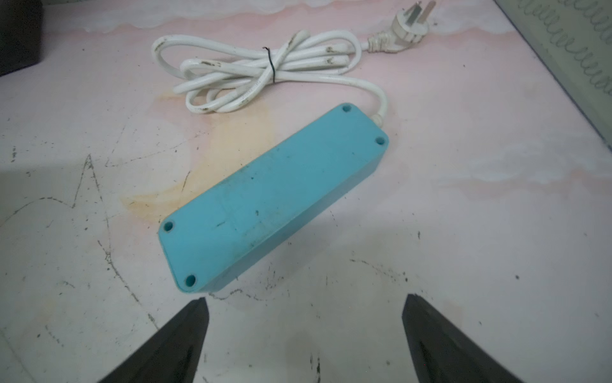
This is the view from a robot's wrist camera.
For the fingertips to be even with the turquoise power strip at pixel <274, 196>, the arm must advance 0.06 meters.
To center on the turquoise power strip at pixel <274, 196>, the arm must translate left.
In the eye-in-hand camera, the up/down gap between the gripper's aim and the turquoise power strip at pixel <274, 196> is 0.02 meters up.
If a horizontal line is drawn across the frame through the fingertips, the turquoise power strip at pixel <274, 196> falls above it.
